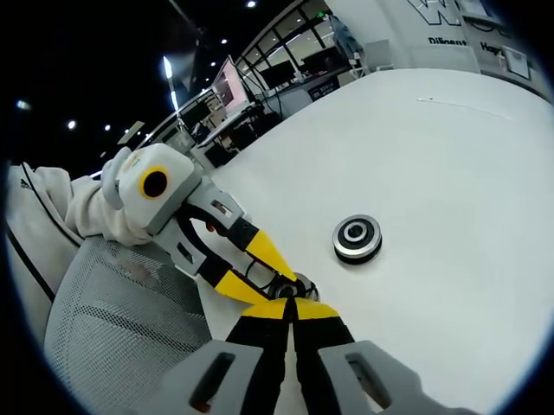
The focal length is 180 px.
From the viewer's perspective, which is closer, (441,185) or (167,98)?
(441,185)

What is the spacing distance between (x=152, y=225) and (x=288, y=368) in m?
0.152

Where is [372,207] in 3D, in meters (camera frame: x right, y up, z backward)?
(0.088, 0.005, -0.172)

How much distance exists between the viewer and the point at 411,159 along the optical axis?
0.608ft

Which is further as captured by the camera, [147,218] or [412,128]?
[412,128]

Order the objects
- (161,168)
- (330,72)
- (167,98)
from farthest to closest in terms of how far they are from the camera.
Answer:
1. (167,98)
2. (330,72)
3. (161,168)

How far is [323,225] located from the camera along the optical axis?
0.191 m

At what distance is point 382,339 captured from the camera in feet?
0.291

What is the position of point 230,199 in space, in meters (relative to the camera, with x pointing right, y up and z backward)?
(-0.049, 0.012, -0.157)

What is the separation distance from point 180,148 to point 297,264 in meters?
5.752

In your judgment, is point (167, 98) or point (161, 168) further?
point (167, 98)

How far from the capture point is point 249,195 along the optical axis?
324 mm

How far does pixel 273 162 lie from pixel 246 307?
293 millimetres

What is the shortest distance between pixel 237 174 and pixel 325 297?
0.384 meters

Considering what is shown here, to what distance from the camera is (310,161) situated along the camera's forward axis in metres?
0.303

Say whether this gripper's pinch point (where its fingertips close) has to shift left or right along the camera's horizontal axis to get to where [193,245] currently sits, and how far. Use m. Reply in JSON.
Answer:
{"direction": "left", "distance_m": 0.082}

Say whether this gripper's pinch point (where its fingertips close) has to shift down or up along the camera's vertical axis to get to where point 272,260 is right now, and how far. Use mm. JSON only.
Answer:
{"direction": "up", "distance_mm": 24}

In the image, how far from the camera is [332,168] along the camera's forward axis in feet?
0.842

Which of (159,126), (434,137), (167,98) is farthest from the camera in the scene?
(159,126)

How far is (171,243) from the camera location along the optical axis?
0.437ft

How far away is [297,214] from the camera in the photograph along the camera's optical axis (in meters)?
0.224

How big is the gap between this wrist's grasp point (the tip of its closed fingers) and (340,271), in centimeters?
4.8

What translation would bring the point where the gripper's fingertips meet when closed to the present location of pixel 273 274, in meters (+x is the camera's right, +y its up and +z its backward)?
(-0.016, -0.001, -0.052)

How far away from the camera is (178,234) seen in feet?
0.448

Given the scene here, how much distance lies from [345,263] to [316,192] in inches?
4.56

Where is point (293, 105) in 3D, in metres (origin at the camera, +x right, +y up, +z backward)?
(0.092, 1.372, -2.056)

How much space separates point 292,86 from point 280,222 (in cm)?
247.3
